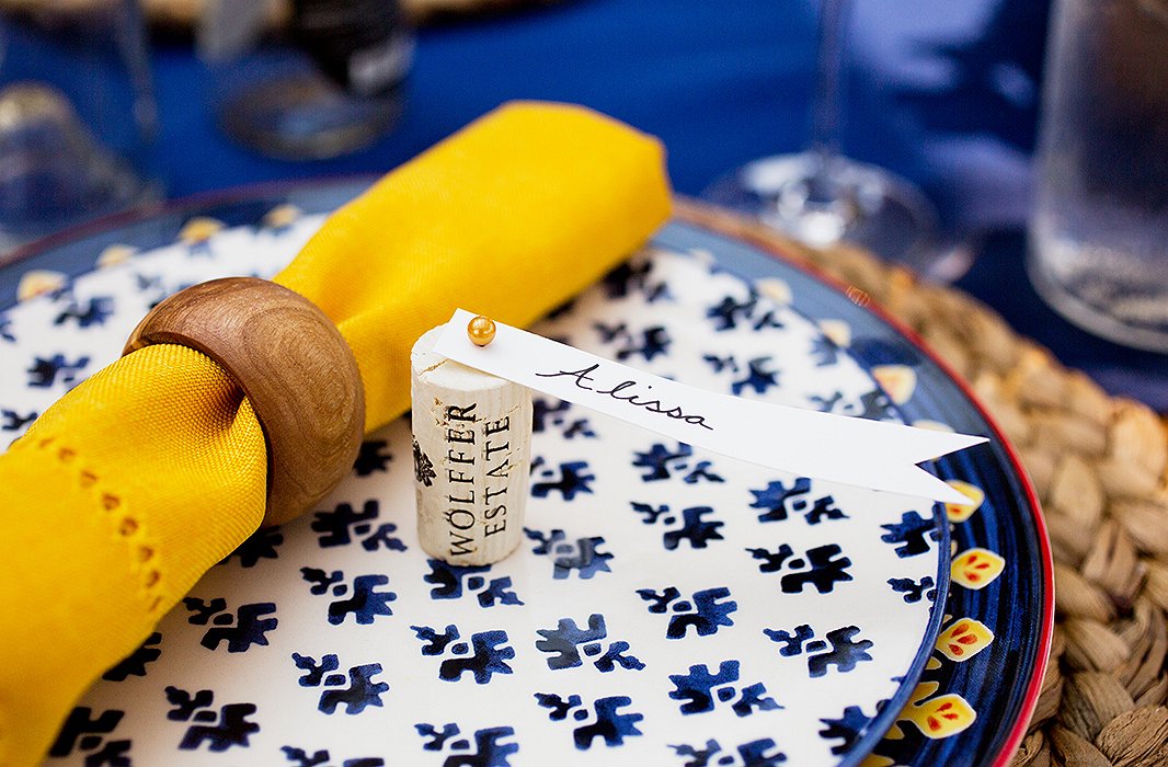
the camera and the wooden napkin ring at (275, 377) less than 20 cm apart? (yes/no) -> no
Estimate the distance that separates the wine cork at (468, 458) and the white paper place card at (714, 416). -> 46 mm
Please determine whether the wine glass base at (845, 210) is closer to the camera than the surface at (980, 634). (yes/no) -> no
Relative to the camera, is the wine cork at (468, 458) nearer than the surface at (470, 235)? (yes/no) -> yes
